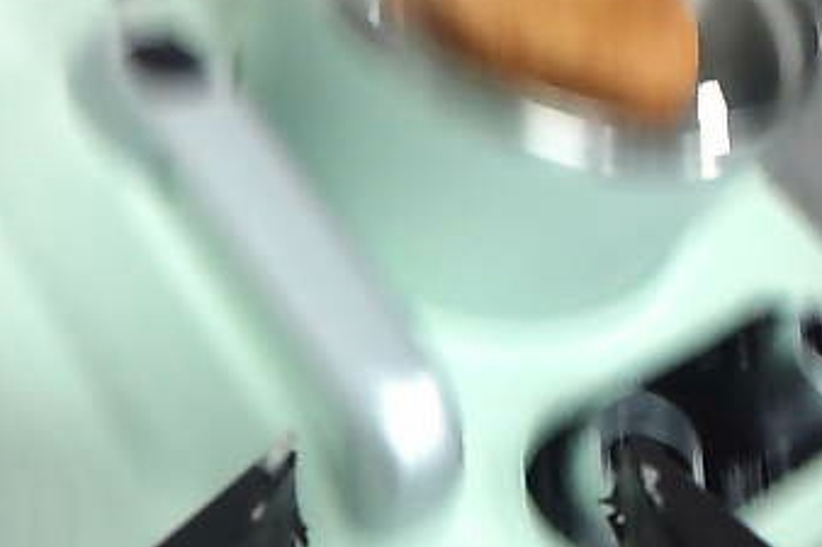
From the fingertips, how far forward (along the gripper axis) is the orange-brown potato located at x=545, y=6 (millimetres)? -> 175 millimetres along the approach axis.
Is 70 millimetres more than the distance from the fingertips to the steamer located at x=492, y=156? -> no
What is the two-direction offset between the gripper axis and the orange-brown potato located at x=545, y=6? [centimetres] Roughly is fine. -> It's 2 centimetres to the right and 2 centimetres up.
